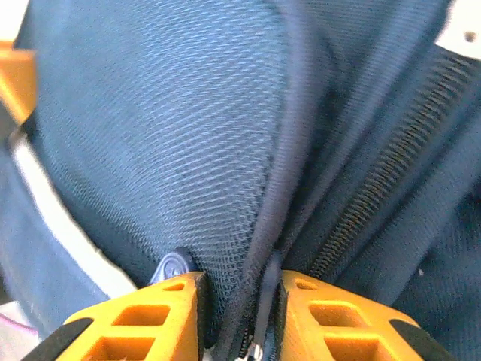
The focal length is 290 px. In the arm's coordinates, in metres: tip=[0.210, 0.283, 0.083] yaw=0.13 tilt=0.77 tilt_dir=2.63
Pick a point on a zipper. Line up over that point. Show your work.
Zipper: at (361, 218)
Where the gripper would land: (244, 291)
Error right in the image ≈ 0.029 m
Error up in the image ≈ 0.022 m
Image right, in the arm's axes = (cos(yaw), sin(yaw)) = (cos(0.13), sin(0.13)) = (0.992, 0.130)
Image up, in the arm's axes = (-sin(yaw), cos(yaw)) = (-0.130, 0.992)
Move = error right × image right + error up × image up = 0.029 × (0.992, 0.130) + 0.022 × (-0.130, 0.992) = (0.026, 0.026) m
Target = tip + move = (0.210, 0.283) + (0.026, 0.026) = (0.236, 0.309) m
Distance to move = √(0.026² + 0.026²) = 0.037 m
Already lined up (within 0.02 m)? 0.037 ≥ 0.02, so no
